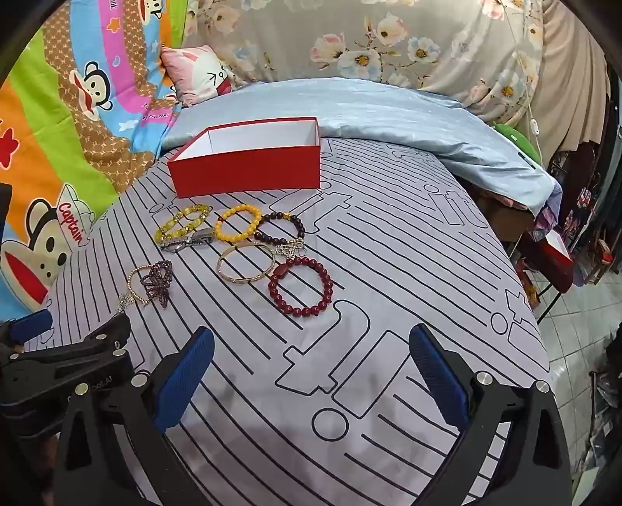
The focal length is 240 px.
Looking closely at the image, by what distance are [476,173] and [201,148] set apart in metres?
0.621

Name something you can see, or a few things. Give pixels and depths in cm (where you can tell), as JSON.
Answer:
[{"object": "tiled floor", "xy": [575, 350]}, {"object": "light blue blanket", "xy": [388, 116], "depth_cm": 56.7}]

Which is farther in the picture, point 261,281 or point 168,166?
point 168,166

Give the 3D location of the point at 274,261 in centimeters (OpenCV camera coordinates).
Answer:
(-3.8, -0.1, 24.4)

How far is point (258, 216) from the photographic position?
10.95 inches

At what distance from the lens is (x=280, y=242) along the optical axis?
0.258m

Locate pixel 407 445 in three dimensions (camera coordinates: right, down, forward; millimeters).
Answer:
(67, 130, 124)

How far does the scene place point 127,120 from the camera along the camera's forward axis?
0.450 metres

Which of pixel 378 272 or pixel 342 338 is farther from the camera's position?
pixel 378 272

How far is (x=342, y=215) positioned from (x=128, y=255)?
29.0 centimetres

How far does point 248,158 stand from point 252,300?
194 millimetres

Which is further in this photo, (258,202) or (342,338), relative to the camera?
(258,202)

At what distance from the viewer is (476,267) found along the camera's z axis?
0.233m

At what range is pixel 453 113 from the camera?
0.791 metres

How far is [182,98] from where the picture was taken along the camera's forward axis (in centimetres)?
75.8

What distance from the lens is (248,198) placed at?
0.323 metres

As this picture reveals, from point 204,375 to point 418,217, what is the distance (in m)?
0.297

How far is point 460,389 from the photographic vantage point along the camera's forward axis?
0.063 m
